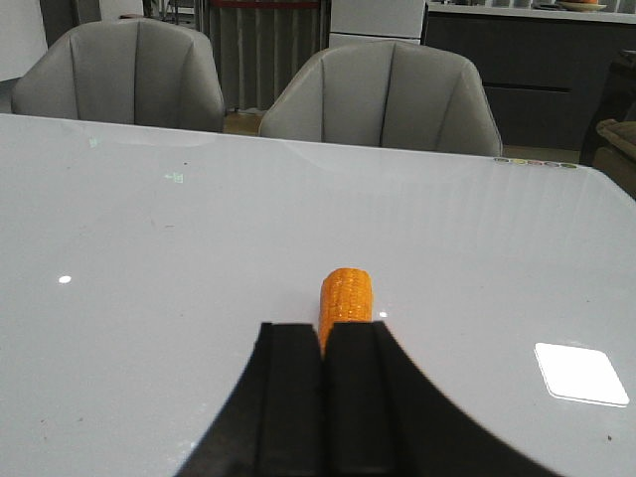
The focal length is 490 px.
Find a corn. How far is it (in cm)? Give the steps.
Location: (345, 292)
Endpoints: (320, 310), (371, 310)
Apparent size = 371 - 320 = 51 px
Actual size ≈ 3.9 cm
Distance from the camera = focal length · actual size / apparent size = 490 · 3.9 / 51 = 37.5 cm
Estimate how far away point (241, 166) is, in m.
0.767
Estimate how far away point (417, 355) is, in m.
0.391
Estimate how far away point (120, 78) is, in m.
1.186
